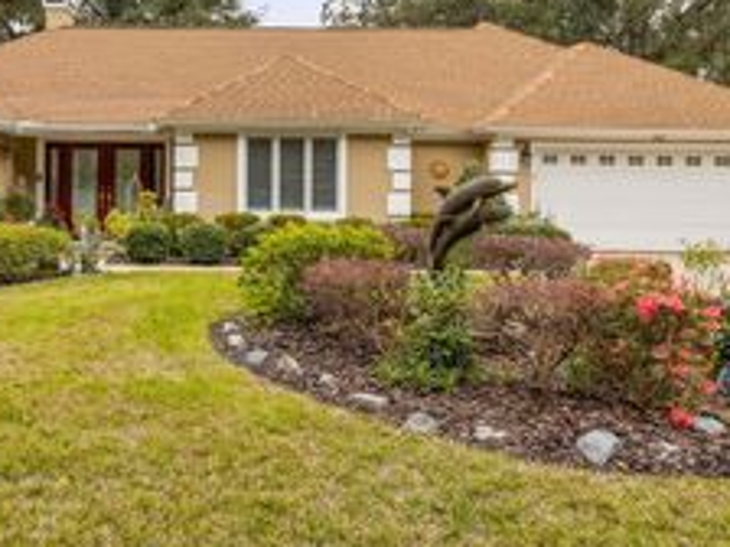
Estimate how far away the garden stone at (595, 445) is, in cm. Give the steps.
Edges: (574, 444), (622, 444)
Actual span ≈ 27.7 cm
Span in pixels = 622 - 574 = 48 px
Focal length ≈ 770 px
Depth = focal length × actual span / span in pixels = 770 × 27.7 / 48 = 444.4 cm
